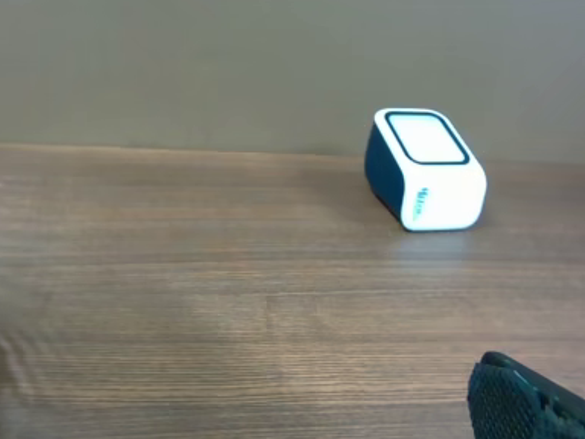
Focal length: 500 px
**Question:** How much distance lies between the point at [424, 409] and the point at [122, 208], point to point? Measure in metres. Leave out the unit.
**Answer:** 0.313

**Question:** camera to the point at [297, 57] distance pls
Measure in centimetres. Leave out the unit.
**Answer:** 57.1

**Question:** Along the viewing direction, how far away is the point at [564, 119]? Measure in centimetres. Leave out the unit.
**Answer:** 68.9

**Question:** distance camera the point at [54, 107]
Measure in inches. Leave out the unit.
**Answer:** 21.3

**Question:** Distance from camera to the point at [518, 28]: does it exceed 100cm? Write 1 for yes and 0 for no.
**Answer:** 0

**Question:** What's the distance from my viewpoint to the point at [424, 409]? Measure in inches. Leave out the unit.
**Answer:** 12.7

